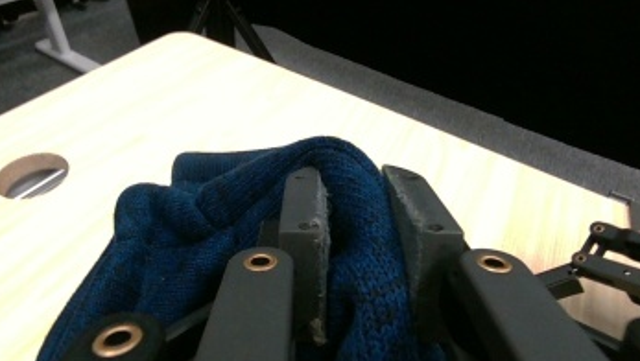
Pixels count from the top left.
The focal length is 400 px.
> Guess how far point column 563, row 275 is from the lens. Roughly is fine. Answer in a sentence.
Point column 563, row 275 lies at roughly 24 centimeters from the camera.
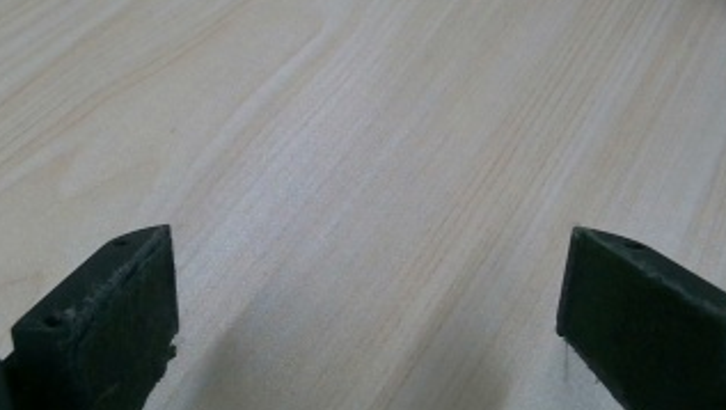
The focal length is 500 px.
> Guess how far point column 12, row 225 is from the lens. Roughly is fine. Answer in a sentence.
Point column 12, row 225 lies at roughly 12 centimeters from the camera.
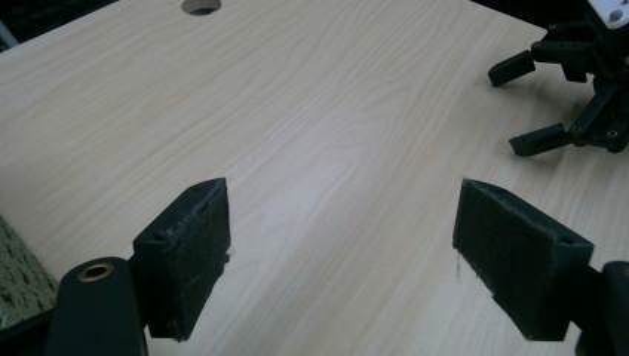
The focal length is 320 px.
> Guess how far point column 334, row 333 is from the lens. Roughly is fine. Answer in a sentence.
Point column 334, row 333 lies at roughly 20 centimeters from the camera.
